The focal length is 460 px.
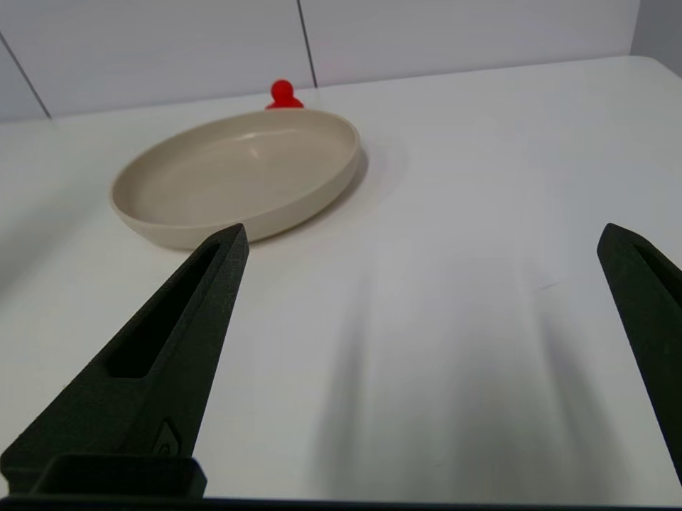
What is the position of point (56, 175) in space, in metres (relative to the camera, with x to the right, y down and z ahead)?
(-0.311, -0.088, 0.530)

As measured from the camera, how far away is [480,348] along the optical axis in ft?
0.74

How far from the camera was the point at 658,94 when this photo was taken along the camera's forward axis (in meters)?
0.44

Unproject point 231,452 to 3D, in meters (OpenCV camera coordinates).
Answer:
(-0.048, 0.087, 0.206)

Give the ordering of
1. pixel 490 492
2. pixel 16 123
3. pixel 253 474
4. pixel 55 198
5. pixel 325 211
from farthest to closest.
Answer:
pixel 16 123 → pixel 55 198 → pixel 325 211 → pixel 253 474 → pixel 490 492

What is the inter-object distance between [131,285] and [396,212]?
19.5 cm

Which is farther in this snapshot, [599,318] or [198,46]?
[198,46]

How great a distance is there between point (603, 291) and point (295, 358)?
171mm

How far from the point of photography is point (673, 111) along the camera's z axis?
0.40 metres

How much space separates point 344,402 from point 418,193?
0.20m

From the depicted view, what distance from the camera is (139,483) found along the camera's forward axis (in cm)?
6.3

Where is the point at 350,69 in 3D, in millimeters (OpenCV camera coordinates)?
(14, -248, 614)

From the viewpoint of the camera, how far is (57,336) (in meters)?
0.30

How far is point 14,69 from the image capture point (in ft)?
2.23

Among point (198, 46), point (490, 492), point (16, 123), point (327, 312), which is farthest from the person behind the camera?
point (16, 123)

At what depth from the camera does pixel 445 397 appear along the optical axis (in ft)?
0.68

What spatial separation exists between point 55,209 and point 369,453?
40.7cm

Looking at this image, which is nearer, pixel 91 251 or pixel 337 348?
pixel 337 348

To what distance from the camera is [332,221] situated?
349mm

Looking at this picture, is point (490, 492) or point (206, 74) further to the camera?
point (206, 74)

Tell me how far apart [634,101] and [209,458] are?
48.1 cm

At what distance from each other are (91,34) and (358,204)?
19.82 inches

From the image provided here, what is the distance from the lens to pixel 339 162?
40.9cm
